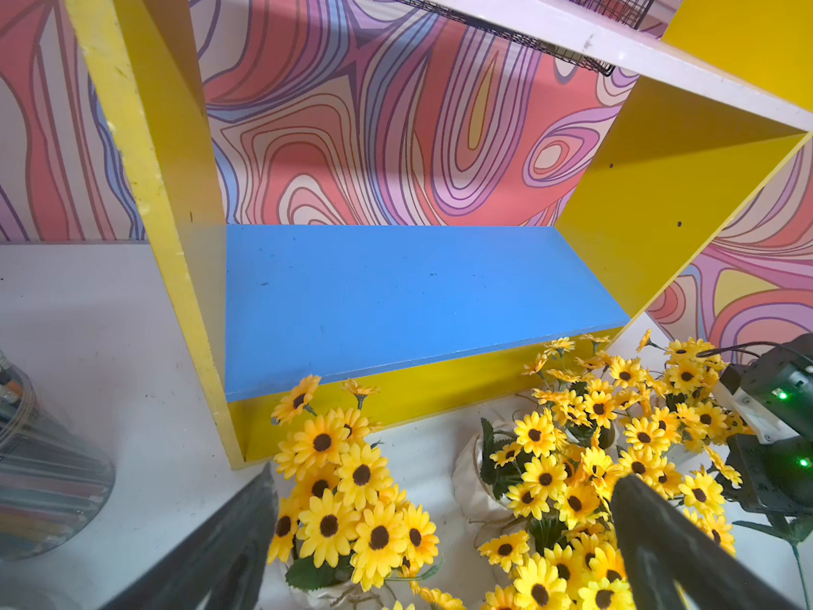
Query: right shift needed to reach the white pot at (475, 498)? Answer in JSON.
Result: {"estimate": true}
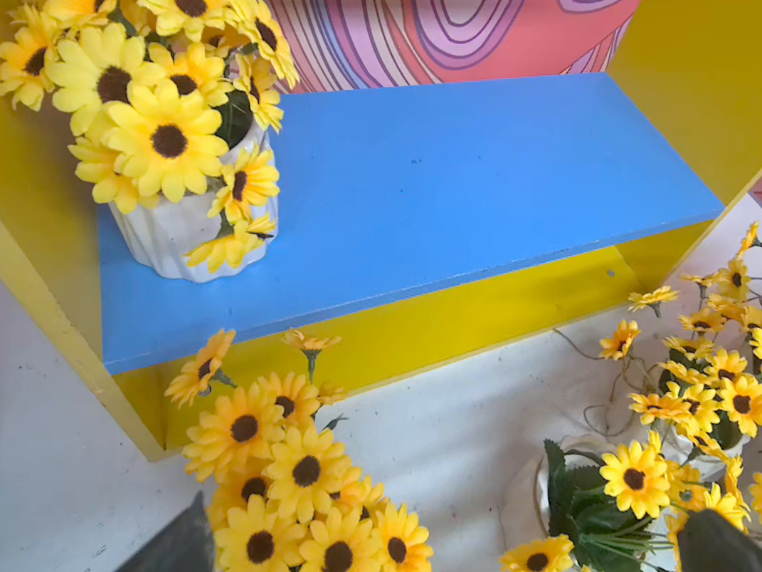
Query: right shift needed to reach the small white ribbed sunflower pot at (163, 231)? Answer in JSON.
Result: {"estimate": false}
